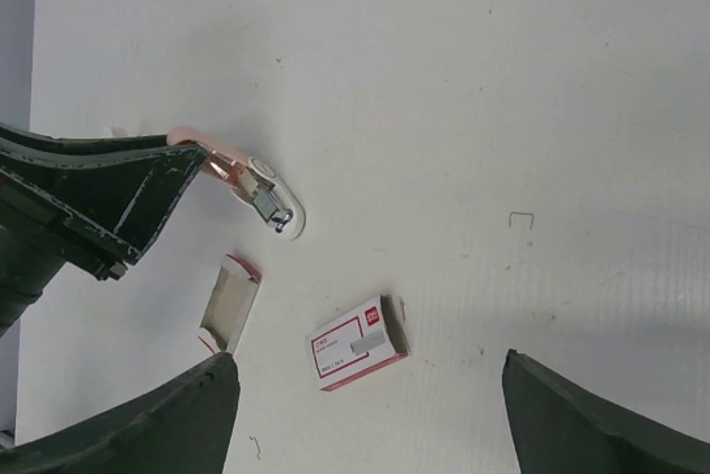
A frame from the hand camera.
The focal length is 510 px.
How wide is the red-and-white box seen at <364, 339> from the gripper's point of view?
4.0 centimeters
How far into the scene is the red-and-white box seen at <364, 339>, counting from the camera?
30.9 centimeters
